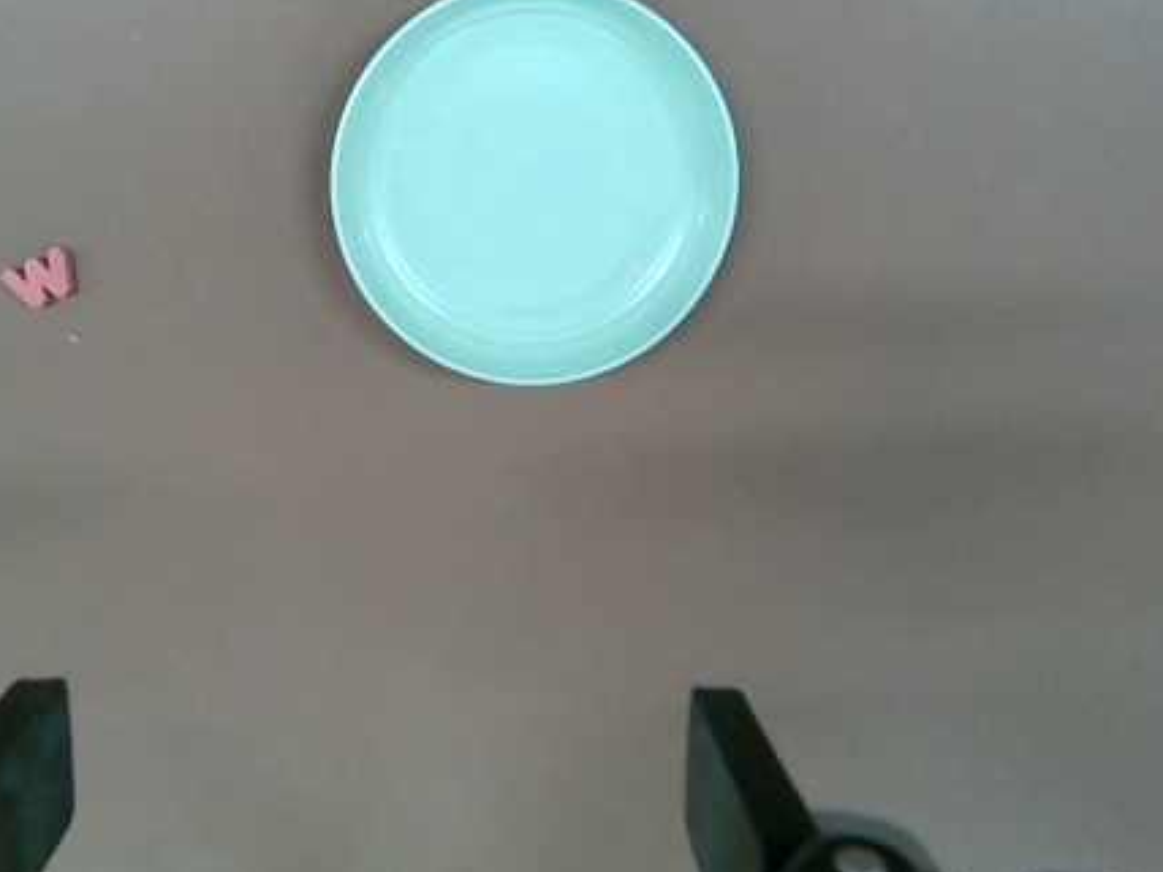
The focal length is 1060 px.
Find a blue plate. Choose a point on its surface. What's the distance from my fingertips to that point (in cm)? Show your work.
Where the fingertips would meet: pixel (388, 710), depth ≈ 16.4 cm
Blue plate: pixel (533, 161), depth ≈ 52.8 cm
Ahead = object depth − fingertip depth = 52.8 − 16.4 = 36.4 cm
Right of the fingertips ≈ 4.9 cm
Down from the fingertips ≈ -14.3 cm
Straight-line distance = √(ahead² + right² + down²) = √(36.4² + 4.9² + (-14.3)²) = 39.4 cm
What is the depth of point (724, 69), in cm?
52.1
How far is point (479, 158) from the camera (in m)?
0.527
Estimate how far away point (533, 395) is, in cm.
55.9
